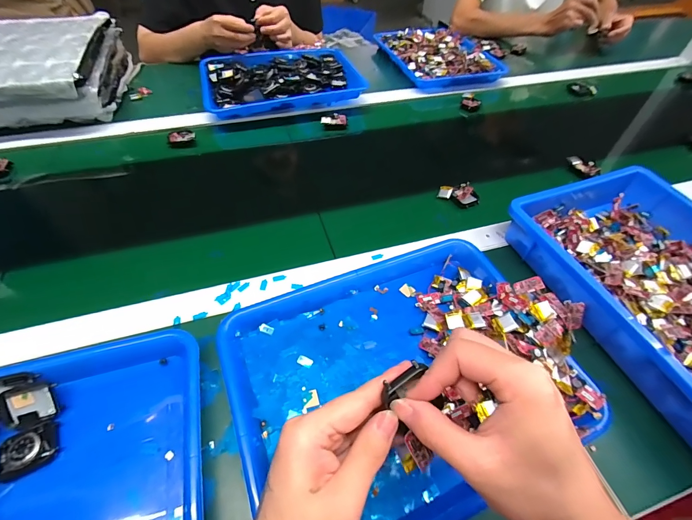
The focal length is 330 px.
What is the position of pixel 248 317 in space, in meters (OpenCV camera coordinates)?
(-0.107, 0.063, 0.360)

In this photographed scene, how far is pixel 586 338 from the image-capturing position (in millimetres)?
381

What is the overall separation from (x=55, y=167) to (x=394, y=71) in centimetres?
77.4

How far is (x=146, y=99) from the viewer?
0.686 meters

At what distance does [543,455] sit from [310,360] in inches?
8.88

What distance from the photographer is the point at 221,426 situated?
1.040 feet

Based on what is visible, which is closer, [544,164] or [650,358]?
[650,358]

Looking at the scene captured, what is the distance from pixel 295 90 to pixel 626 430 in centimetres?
71.8

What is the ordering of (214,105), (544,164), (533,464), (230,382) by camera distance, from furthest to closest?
1. (544,164)
2. (214,105)
3. (230,382)
4. (533,464)

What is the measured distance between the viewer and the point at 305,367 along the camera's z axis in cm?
34.3

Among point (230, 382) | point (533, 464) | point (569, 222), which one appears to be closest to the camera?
point (533, 464)

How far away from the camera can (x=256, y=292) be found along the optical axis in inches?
15.94

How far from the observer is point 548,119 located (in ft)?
3.725

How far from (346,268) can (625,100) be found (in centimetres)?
113.8

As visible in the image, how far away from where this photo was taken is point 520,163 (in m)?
1.273

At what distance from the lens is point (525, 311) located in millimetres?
345

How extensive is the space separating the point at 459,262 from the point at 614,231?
226 mm

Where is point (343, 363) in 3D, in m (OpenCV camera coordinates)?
(-0.003, 0.109, 0.348)

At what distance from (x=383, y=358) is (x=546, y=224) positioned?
0.988 ft

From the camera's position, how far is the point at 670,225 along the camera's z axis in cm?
45.5

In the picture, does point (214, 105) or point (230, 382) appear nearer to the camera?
point (230, 382)

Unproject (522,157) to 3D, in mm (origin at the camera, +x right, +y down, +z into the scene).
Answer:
(678, -393, 1266)

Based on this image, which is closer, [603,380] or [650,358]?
[650,358]
